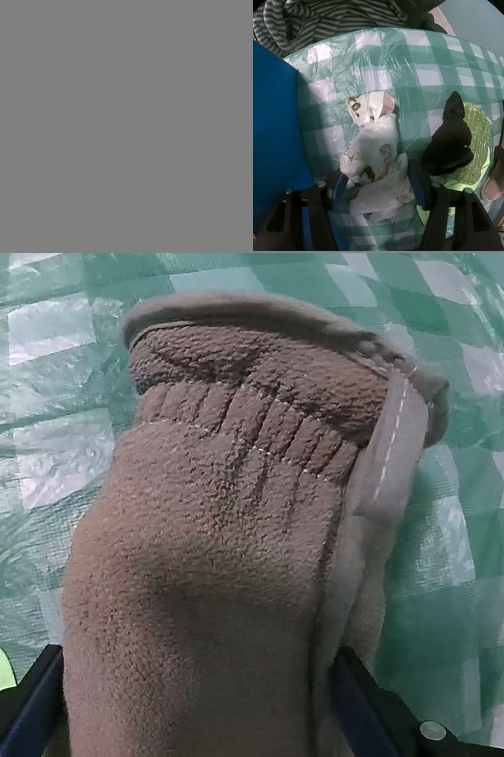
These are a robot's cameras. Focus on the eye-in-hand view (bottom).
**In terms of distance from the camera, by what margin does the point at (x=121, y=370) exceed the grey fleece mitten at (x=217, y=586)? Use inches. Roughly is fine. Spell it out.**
Two inches.

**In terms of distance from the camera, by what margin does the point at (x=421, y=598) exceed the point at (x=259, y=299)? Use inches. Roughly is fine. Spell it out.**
Two inches.

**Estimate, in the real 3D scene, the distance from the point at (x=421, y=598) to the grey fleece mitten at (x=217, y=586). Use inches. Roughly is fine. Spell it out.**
Three inches.

